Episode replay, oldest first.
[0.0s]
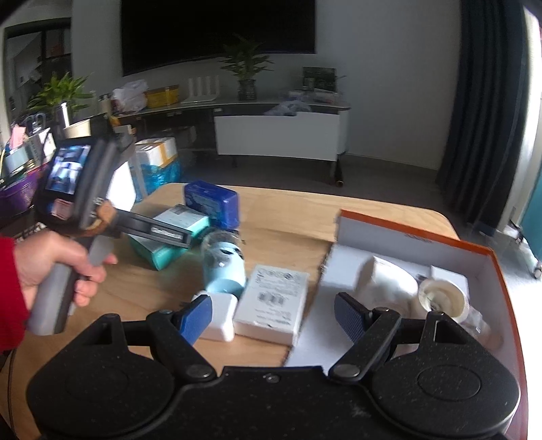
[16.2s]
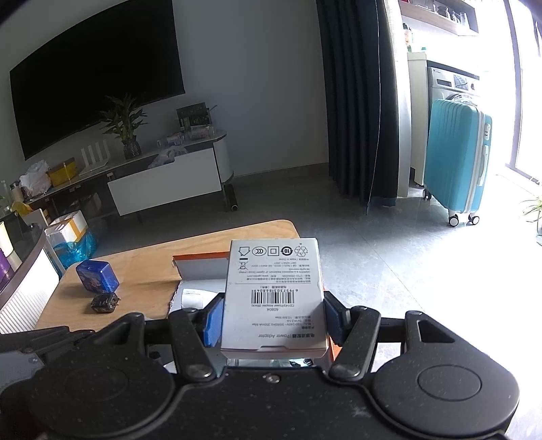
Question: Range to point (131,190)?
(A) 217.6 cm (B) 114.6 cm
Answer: (B) 114.6 cm

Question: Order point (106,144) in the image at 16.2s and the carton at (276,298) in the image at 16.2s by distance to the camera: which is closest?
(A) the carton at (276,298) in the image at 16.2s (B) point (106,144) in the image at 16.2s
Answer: (A) the carton at (276,298) in the image at 16.2s

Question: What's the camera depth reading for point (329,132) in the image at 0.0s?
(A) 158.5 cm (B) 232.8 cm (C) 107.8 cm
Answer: (C) 107.8 cm

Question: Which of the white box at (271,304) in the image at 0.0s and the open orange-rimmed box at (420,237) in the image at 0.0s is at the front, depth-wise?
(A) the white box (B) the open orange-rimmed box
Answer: (A) the white box

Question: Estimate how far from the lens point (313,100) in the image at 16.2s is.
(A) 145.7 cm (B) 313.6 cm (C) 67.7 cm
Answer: (A) 145.7 cm

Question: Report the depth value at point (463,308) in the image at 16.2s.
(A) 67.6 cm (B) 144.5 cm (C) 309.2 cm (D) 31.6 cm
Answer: (A) 67.6 cm

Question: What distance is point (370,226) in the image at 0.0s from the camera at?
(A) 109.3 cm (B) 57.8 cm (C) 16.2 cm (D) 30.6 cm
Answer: (D) 30.6 cm

